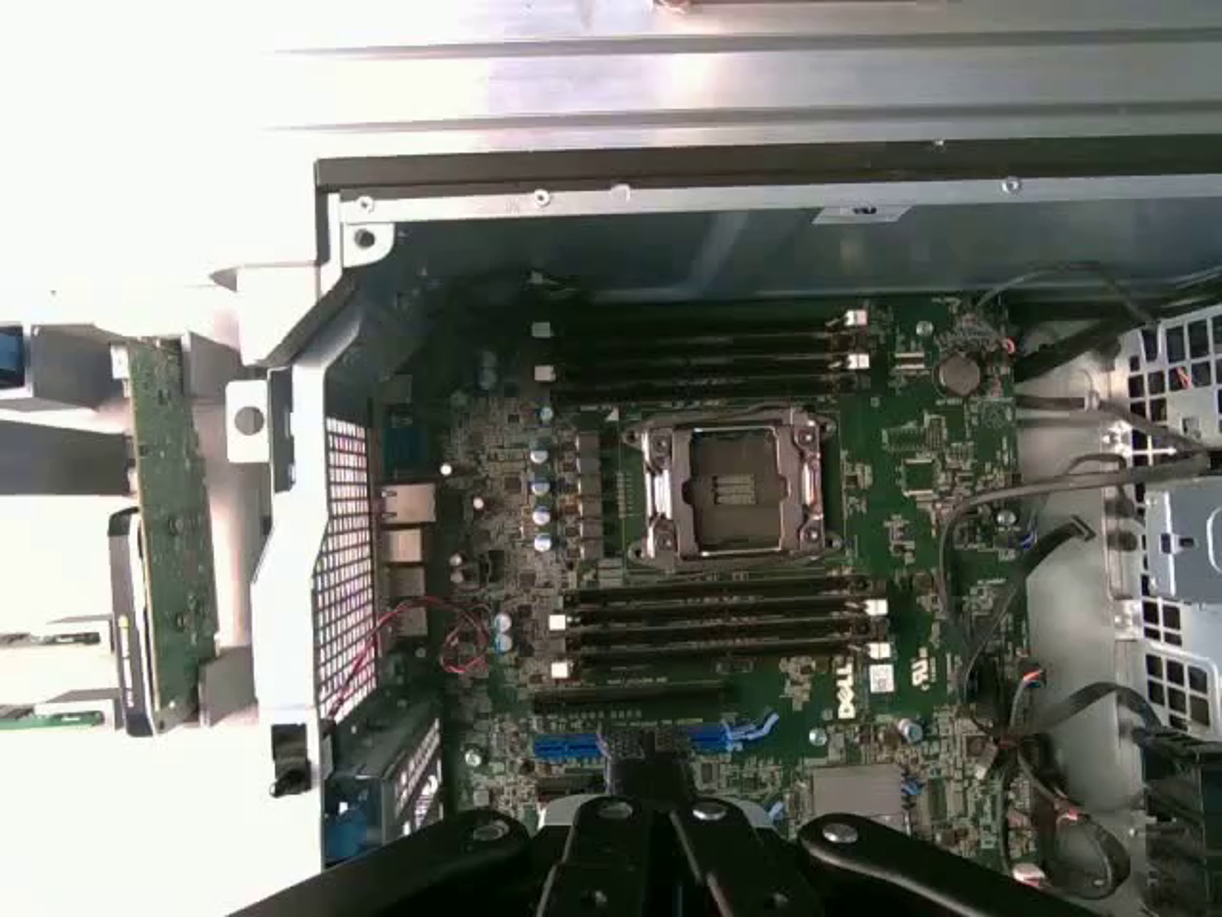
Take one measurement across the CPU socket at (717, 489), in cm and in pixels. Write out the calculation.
Actual size ≈ 8.2 cm
Endpoints: (647, 494), (819, 483)
Apparent size = sqrt((819 - 647)^2 + (494 - 483)^2) = 172 px
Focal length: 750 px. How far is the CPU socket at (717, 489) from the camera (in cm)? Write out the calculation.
Depth = focal length * actual size / apparent size = 750 * 8.2 / 172 = 35.8 cm
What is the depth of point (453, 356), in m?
0.36
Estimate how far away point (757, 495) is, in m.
0.36
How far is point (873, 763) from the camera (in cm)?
36.0
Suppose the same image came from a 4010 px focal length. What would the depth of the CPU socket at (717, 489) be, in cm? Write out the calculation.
Depth = focal length * actual size / apparent size = 4010 * 8.2 / 172 = 191.2 cm
